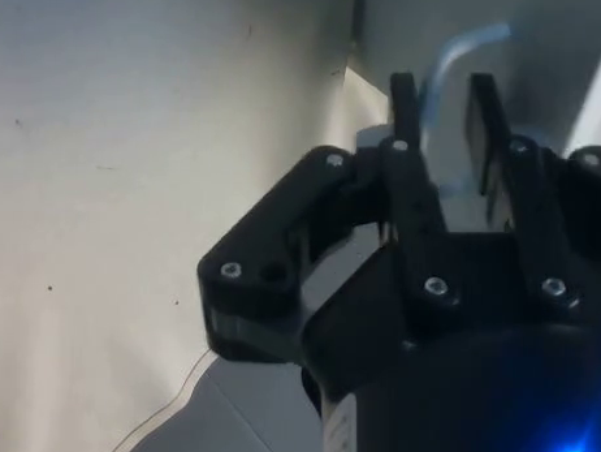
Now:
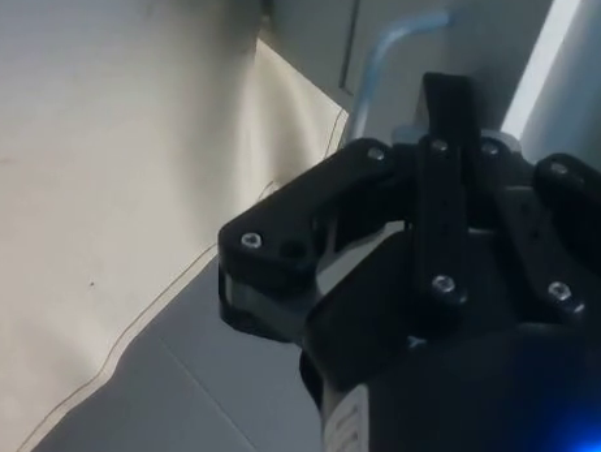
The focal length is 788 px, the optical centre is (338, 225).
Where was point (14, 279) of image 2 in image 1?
[106, 291]
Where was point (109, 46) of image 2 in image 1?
[210, 64]
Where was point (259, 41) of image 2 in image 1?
[348, 69]
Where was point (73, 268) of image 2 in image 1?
[160, 286]
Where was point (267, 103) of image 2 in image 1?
[348, 131]
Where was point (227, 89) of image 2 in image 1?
[313, 114]
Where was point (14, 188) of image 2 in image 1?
[115, 198]
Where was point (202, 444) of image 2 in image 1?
out of view
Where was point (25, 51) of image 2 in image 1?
[136, 63]
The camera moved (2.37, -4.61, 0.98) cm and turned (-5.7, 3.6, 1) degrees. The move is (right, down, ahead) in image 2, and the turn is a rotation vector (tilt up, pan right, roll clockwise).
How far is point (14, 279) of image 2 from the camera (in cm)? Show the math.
Match in image 1: (106, 291)
Lens distortion: small
With the camera's turn undone = (106, 291) rotated by (5.7, -3.6, -1) degrees = (53, 218)
Shift in y = 218 - 279 = -61 px
Pixels from centre = 218 - 225 = -7 px
Depth = (focal length · move down - pixels from centre · move ahead) / shift = (788 · (-4.61) - (-7) · 0.98) / (-61) = (-3632.68 - (-6.86)) / (-61) = -3625.82 / (-61) = 59.4 cm
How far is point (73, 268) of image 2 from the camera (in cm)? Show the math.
Match in image 1: (160, 286)
Lens distortion: small
With the camera's turn undone = (160, 286) rotated by (5.7, -3.6, -1) degrees = (108, 211)
Shift in y = 211 - 268 = -57 px
Pixels from centre = 211 - 225 = -14 px
Depth = (focal length · move down - pixels from centre · move ahead) / shift = (788 · (-4.61) - (-14) · 0.98) / (-57) = (-3632.68 - (-13.72)) / (-57) = -3618.96 / (-57) = 63.5 cm
